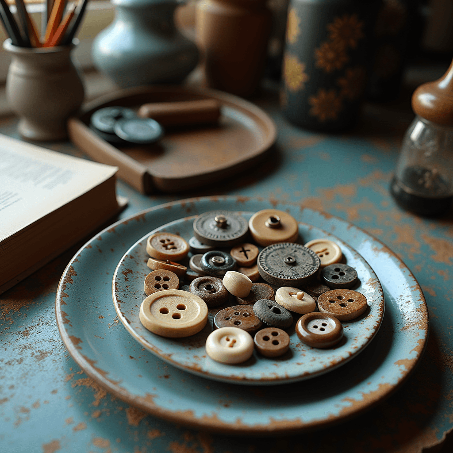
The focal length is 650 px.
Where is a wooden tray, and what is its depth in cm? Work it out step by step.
Location: (180, 146)
Edge pixels: (75, 144), (274, 138)
Size in the image = √((274 − 75)² + (144 − 138)²) = 199 px
Actual size ≈ 18.9 cm
Depth = focal length × actual size ÷ size in the image = 650 × 18.9 ÷ 199 = 61.7 cm
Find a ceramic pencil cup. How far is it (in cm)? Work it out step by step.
Location: (44, 90)
Edge pixels: (40, 48), (47, 140)
Size in the image = √((47 − 40)² + (140 − 48)²) = 92 px
Actual size ≈ 8.4 cm
Depth = focal length × actual size ÷ size in the image = 650 × 8.4 ÷ 92 = 59.3 cm
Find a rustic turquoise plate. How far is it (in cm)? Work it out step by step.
Location: (219, 397)
Edge pixels: (58, 321), (420, 354)
Size in the image = √((420 − 58)² + (354 − 321)²) = 364 px
Actual size ≈ 20.7 cm
Depth = focal length × actual size ÷ size in the image = 650 × 20.7 ÷ 364 = 37.0 cm
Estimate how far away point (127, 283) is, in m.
0.40
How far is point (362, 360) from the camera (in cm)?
37.4
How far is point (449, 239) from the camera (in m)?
0.51
